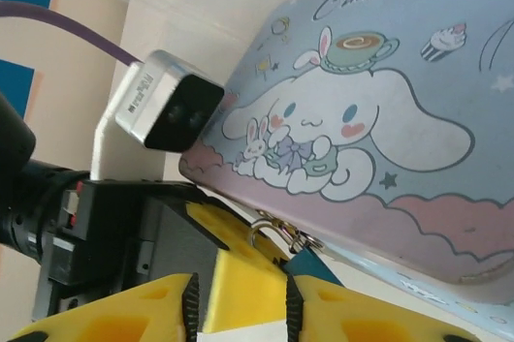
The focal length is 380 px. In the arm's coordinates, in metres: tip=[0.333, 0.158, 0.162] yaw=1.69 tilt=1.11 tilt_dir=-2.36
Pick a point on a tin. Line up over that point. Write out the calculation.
Tin: at (395, 117)
Spot straight below the gripper: (485, 289)
Offset right in the picture: about 0.015 m (as if seen from straight overhead; perspective puts the point's pixel left of the landing spot)
Offset up in the picture: about 0.059 m
Picture right, in the arm's axes = (cos(yaw), sin(yaw)) = (cos(1.69), sin(1.69)) = (-0.119, 0.993)
Picture up, in the arm's axes = (-sin(yaw), cos(yaw)) = (-0.993, -0.119)
Move = offset right * picture right + offset up * picture up = 0.015 * (-0.119, 0.993) + 0.059 * (-0.993, -0.119) = (-0.060, 0.008) m
Target = tip + move = (0.333, 0.158) + (-0.060, 0.008) = (0.273, 0.166) m
Distance to move = sqrt((-0.060)^2 + 0.008^2) = 0.061 m
Lined up to begin with (within 0.02 m)? 0.061 >= 0.02, so no
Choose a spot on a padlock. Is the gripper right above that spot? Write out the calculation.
Padlock: at (309, 264)
Spot straight below the gripper: (485, 289)
Offset right in the picture: about -0.036 m
Offset up in the picture: about 0.010 m
Picture right, in the arm's axes = (cos(yaw), sin(yaw)) = (cos(1.69), sin(1.69)) = (-0.119, 0.993)
Picture up, in the arm's axes = (-sin(yaw), cos(yaw)) = (-0.993, -0.119)
Move = offset right * picture right + offset up * picture up = -0.036 * (-0.119, 0.993) + 0.010 * (-0.993, -0.119) = (-0.006, -0.037) m
Target = tip + move = (0.333, 0.158) + (-0.006, -0.037) = (0.327, 0.121) m
Distance to move = sqrt((-0.006)^2 + (-0.037)^2) = 0.037 m
Lined up (within 0.02 m)? 0.037 >= 0.02, so no
